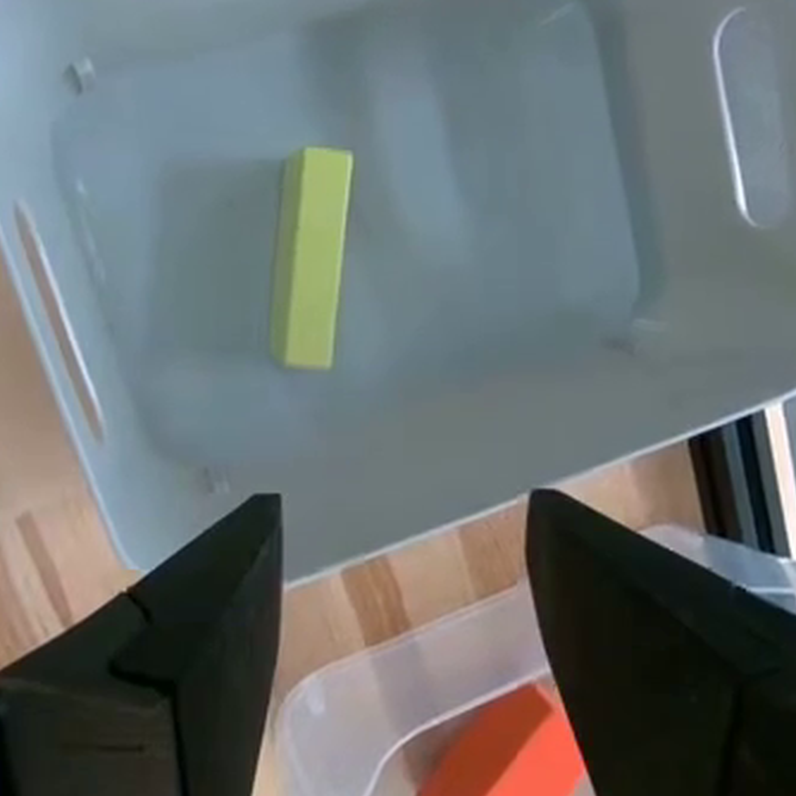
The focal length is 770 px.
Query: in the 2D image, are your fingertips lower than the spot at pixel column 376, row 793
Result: No.
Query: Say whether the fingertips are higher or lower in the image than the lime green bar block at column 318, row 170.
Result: Lower.
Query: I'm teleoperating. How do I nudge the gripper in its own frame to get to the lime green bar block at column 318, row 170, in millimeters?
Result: Left 17mm; up 38mm; forward 129mm.
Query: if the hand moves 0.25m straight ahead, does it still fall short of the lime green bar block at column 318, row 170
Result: No.
